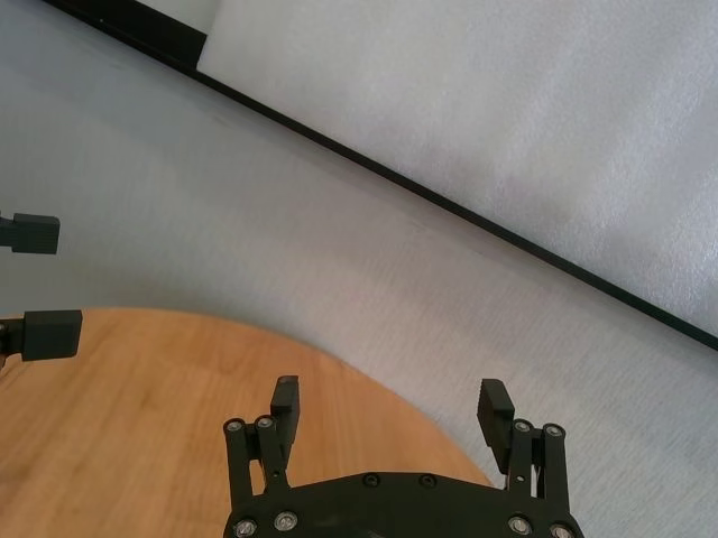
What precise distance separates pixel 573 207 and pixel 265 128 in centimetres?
37.5

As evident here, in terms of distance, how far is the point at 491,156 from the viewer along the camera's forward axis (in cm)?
45.8

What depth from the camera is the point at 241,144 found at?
1.901 ft

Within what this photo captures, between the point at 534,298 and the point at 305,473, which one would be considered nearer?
the point at 305,473

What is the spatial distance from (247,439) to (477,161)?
1.319 ft

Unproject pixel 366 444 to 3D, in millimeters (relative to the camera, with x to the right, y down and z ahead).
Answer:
(8, 179, 456)

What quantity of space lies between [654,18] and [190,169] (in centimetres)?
55.4

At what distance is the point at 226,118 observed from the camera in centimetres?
58.0

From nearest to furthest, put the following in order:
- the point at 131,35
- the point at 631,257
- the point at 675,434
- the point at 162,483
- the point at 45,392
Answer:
the point at 162,483, the point at 45,392, the point at 631,257, the point at 675,434, the point at 131,35

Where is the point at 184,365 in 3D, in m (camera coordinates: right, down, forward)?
(-0.175, 0.095, 0.442)

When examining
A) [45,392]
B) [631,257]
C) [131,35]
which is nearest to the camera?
[45,392]

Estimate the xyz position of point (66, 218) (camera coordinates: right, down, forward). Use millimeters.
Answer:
(-472, -87, 708)

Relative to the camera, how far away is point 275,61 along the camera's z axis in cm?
50.8

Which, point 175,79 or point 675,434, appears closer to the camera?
point 675,434

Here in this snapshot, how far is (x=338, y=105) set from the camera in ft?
1.630

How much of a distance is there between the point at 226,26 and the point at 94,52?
0.249 m

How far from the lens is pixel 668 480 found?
0.476m

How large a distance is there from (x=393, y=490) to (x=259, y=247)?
518 mm

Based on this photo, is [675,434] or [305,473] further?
[675,434]

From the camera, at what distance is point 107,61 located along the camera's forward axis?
62.6cm

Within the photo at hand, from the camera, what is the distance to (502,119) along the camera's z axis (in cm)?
44.9

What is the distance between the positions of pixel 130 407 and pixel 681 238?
51.8cm

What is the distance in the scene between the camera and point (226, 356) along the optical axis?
485 millimetres
